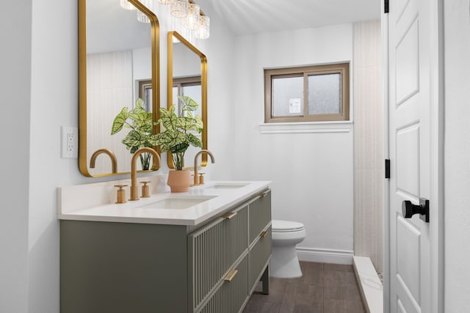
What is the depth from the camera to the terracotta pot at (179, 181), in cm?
194.9
